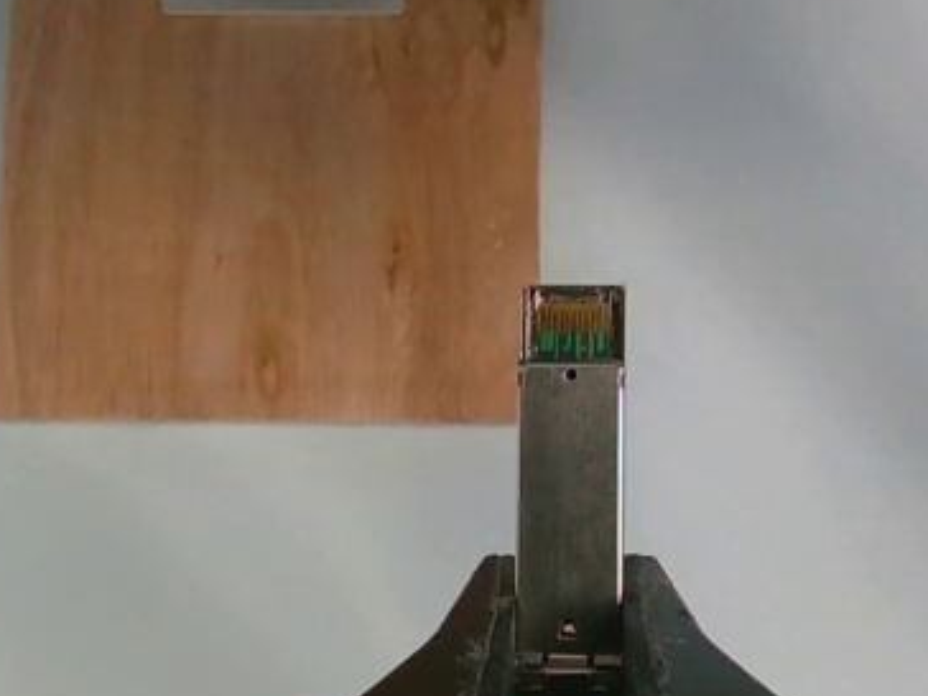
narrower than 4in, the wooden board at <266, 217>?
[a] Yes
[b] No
b
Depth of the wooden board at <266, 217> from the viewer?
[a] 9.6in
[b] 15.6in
b
